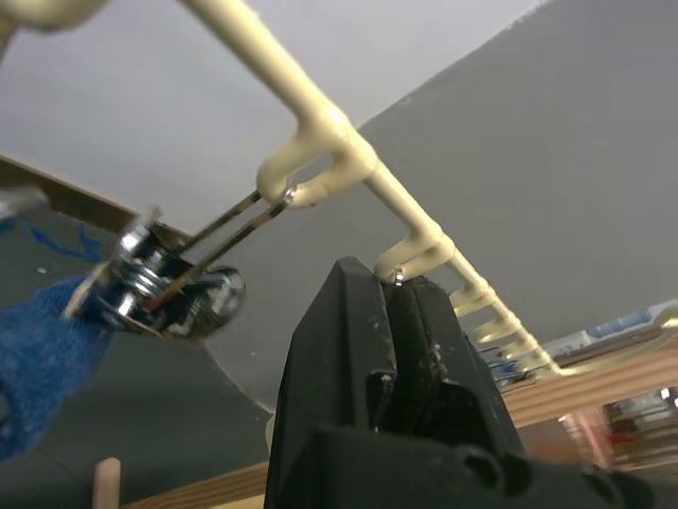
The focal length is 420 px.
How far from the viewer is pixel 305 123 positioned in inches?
2.72

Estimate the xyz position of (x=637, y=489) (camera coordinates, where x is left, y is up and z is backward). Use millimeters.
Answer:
(-38, -29, -52)

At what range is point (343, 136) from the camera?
0.071 metres

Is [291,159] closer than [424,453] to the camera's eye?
No

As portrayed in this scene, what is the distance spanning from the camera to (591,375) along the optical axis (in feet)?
1.359

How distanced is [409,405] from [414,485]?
2.3 cm

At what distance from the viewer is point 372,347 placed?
0.065m

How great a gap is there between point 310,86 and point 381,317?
0.040 m

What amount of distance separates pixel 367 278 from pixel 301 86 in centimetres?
3.8

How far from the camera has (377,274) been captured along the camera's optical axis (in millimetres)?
91

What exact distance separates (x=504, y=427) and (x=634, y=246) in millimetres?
632

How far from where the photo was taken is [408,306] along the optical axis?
0.254 feet

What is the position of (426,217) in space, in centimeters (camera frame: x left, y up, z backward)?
(-1.8, 0.8, -8.8)

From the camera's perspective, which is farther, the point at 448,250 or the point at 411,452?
the point at 448,250

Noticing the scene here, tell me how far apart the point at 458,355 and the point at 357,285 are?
0.073 feet

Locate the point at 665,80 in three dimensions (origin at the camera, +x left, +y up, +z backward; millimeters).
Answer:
(-443, 241, -547)

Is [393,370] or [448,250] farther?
[448,250]

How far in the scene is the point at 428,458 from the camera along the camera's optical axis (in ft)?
0.155

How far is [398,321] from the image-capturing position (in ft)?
0.251

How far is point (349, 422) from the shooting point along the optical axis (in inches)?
2.26
